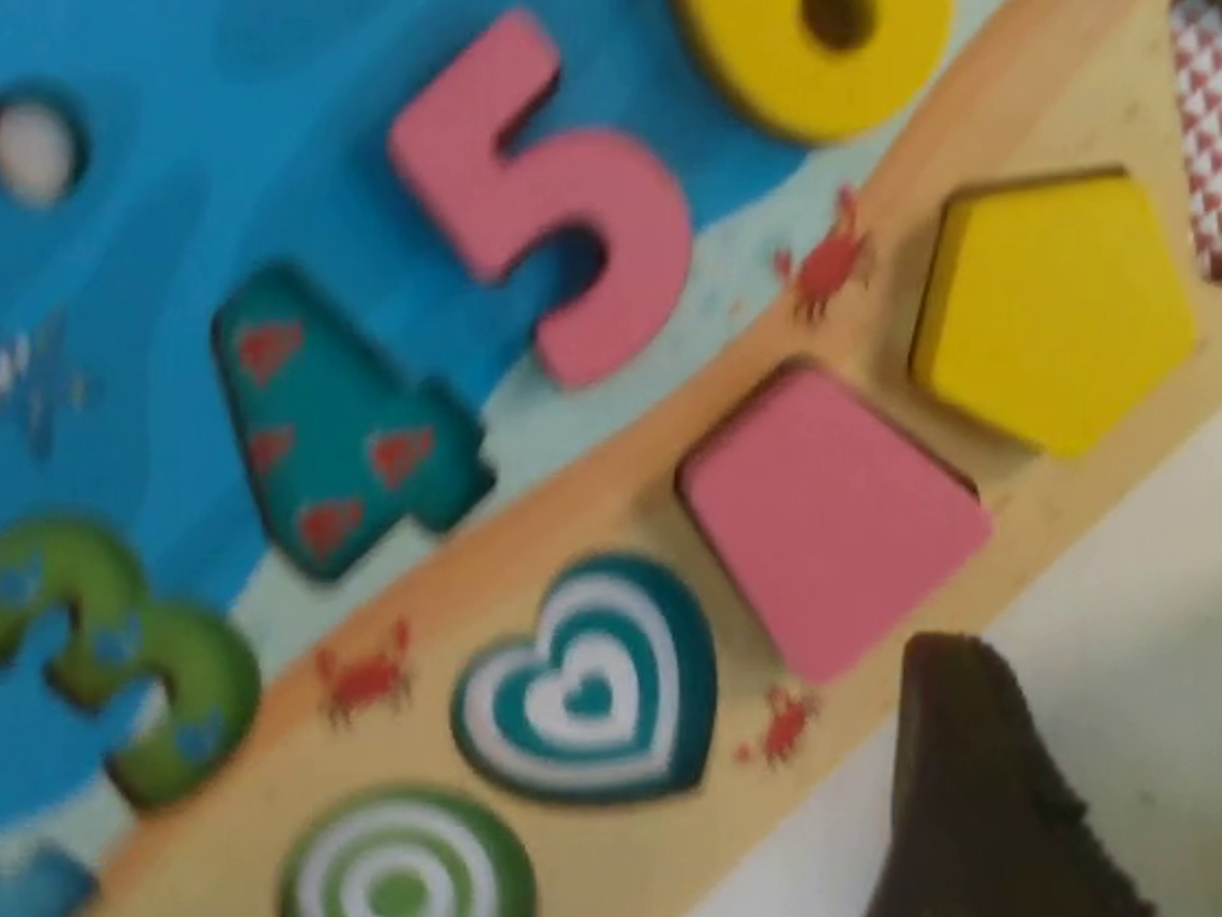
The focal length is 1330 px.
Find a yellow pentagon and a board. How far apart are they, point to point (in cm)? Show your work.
Yellow pentagon: at (1053, 308), depth ≈ 16.9 cm
Board: at (264, 67), depth ≈ 15.9 cm
Offset in the image plane ≈ 10.0 cm
Depth offset = 16.9 - 15.9 = 1.0 cm
Straight-line distance = √(offset in the image plane² + depth offset²) = √(10.0² + 1.0²) = 10.0 cm
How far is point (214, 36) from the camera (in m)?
0.158
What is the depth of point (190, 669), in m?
0.174
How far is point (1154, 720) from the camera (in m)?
0.193
